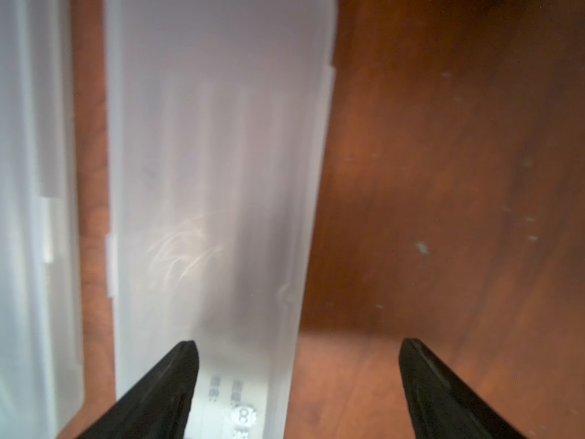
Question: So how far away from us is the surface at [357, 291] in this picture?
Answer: Somewhere near 0.111 m.

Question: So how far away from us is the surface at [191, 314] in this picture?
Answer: Somewhere near 0.116 m.

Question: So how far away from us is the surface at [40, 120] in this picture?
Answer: Somewhere near 0.102 m.

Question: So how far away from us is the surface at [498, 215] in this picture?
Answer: Somewhere near 0.102 m.

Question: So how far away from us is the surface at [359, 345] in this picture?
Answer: Somewhere near 0.117 m.

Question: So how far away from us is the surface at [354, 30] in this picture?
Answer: Somewhere near 0.088 m.

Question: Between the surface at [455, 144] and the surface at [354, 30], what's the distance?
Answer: Roughly 0.057 m.

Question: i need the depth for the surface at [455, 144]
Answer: That's 0.096 m.

